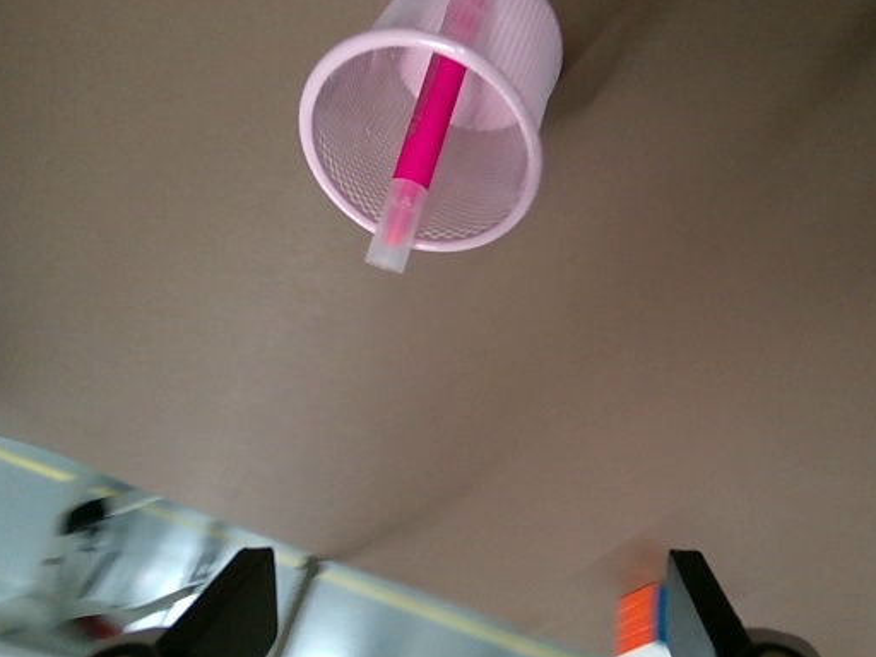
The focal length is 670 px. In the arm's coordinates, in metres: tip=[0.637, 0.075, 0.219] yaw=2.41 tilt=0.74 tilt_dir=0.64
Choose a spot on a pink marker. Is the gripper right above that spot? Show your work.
Pink marker: pixel (402, 207)
Where the gripper would land: (573, 105)
Offset right in the image ~ -0.048 m
Offset up in the image ~ 0.022 m (as if seen from straight overhead; perspective puts the point's pixel below the landing spot)
Image right, in the arm's axes = (cos(yaw), sin(yaw)) = (cos(2.41), sin(2.41)) = (-0.744, 0.668)
Image up, in the arm's axes = (-sin(yaw), cos(yaw)) = (-0.668, -0.744)
Move = offset right * image right + offset up * image up = -0.048 * (-0.744, 0.668) + 0.022 * (-0.668, -0.744) = (0.021, -0.048) m
Target = tip + move = (0.637, 0.075) + (0.021, -0.048) = (0.658, 0.027) m
Distance to move = sqrt(0.021**2 + (-0.048)**2) = 0.052 m
Lined up (within 0.02 m)? 0.052 >= 0.02, so no
